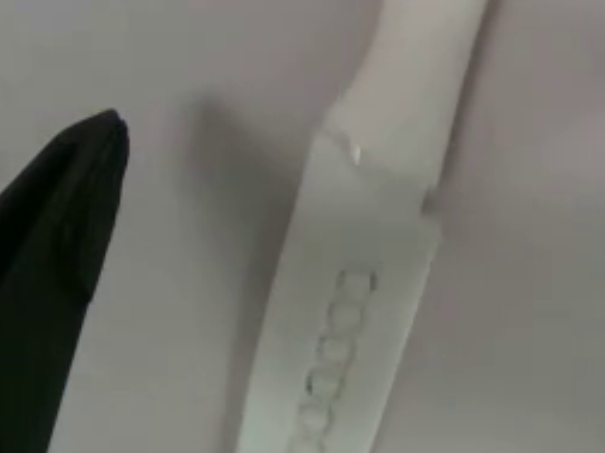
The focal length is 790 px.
Is distance camera to the spot at 262,449 smaller than 88 mm?
A. No B. Yes
=> A
If you measured straight from the spot at 241,188 to the spot at 306,365 with a ruler, what would you get?
A. 38 mm B. 78 mm C. 159 mm D. 19 mm
=> A
Compare the spot at 241,188 with the spot at 42,341: which one is closer to the camera?
A. the spot at 241,188 B. the spot at 42,341
=> B
